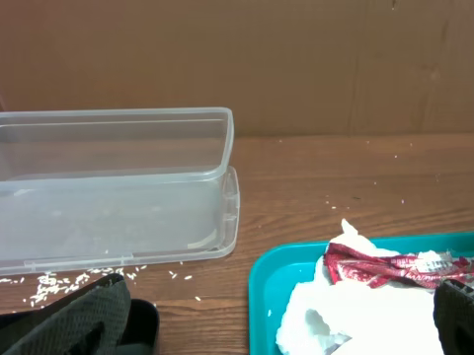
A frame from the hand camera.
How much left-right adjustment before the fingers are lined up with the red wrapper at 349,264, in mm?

The lateral move that lines the hand up with the red wrapper at 349,264 is 60 mm right.

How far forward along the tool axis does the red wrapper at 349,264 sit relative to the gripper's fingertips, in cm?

Counting only the direction the gripper points, the red wrapper at 349,264 is ahead of the jaw tips by 16.0 cm.

